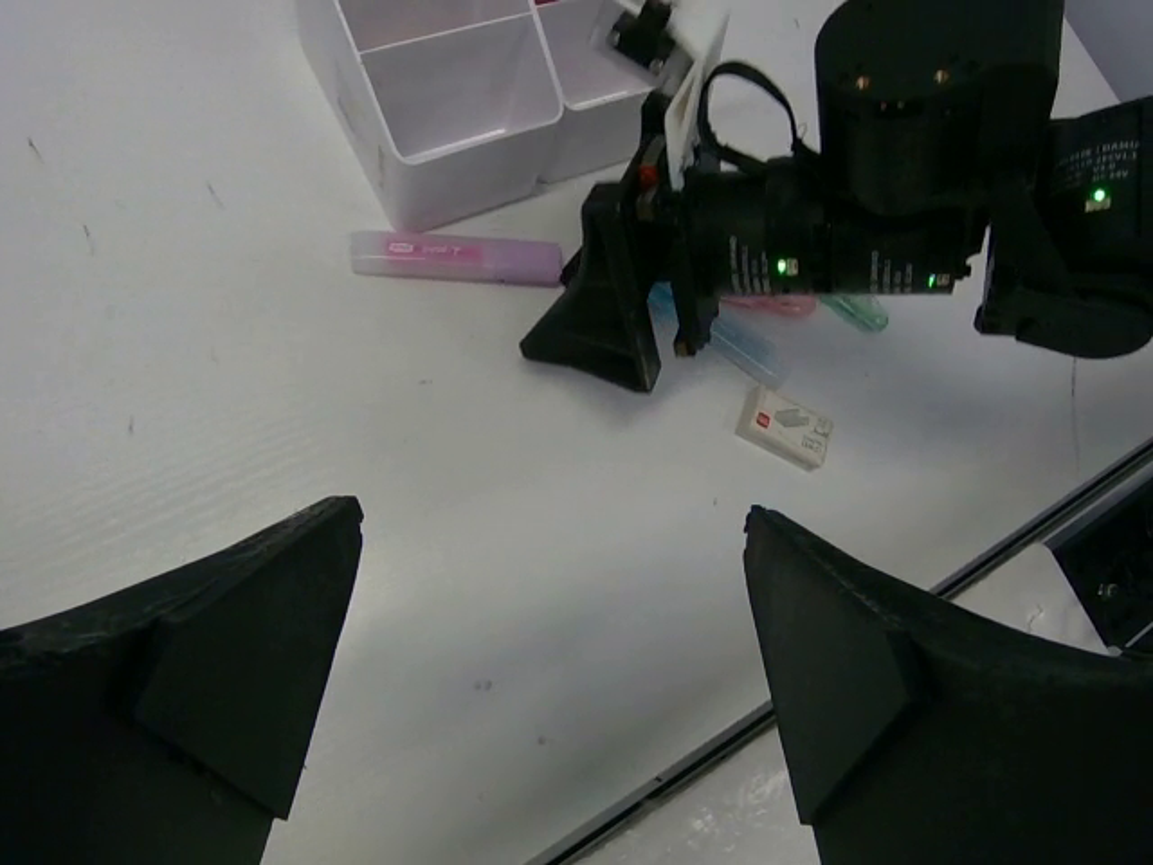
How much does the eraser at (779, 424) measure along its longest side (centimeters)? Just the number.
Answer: 5.6
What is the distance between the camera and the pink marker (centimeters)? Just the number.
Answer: 39.2
